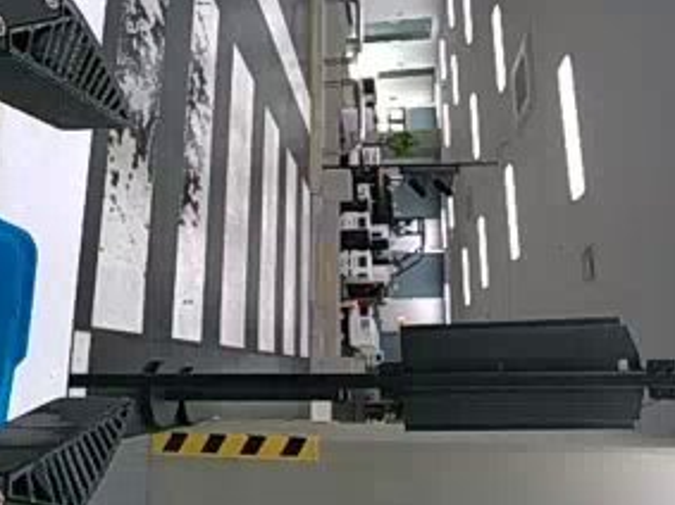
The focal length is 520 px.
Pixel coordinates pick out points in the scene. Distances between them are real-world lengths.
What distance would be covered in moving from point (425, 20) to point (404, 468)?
8.604 metres

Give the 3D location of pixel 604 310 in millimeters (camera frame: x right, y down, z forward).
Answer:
(2036, 449, 4026)

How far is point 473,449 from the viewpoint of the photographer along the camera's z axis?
223.3 centimetres

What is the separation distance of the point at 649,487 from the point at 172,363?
2.228 metres

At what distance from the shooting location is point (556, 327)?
168.8cm

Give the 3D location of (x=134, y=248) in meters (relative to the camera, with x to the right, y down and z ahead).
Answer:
(-0.920, -0.016, 2.304)

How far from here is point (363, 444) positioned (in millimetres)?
2291

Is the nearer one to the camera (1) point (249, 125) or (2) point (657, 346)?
(2) point (657, 346)

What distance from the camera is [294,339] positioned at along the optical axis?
19.093ft

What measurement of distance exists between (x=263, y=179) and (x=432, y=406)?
130.48 inches

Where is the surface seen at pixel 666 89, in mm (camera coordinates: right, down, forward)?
(1899, -946, 3070)

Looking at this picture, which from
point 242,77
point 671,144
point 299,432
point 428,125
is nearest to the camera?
point 299,432

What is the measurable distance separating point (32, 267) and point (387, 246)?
33.199 ft

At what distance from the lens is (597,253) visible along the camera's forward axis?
4.167 metres

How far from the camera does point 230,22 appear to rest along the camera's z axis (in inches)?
149.93

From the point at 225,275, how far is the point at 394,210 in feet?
23.721

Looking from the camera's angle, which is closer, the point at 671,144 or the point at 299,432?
the point at 299,432

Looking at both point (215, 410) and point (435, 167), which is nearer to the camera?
point (215, 410)

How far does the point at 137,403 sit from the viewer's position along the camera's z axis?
2289 mm

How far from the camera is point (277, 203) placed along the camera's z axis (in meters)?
5.168

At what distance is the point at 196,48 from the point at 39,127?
281.3cm

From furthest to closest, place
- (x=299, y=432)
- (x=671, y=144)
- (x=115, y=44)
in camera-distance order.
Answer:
(x=671, y=144), (x=299, y=432), (x=115, y=44)

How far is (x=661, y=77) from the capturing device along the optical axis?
313.1 centimetres
